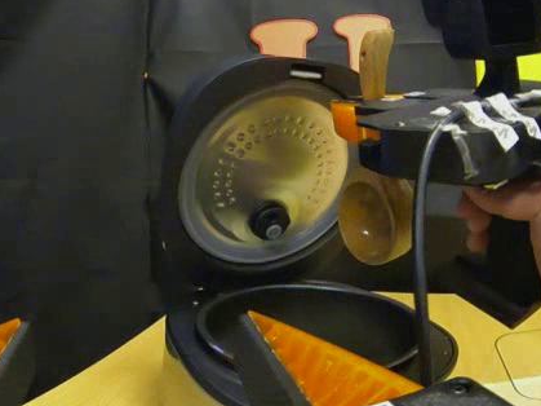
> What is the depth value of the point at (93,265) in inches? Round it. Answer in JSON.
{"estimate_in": 34}
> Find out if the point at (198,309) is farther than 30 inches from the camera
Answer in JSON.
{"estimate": false}
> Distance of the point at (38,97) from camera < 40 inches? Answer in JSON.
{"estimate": true}
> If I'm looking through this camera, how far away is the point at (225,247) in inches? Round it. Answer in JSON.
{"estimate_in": 15}
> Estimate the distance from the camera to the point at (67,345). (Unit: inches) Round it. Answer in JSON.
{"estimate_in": 33}
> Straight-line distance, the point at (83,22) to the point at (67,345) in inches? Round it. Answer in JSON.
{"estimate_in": 35}
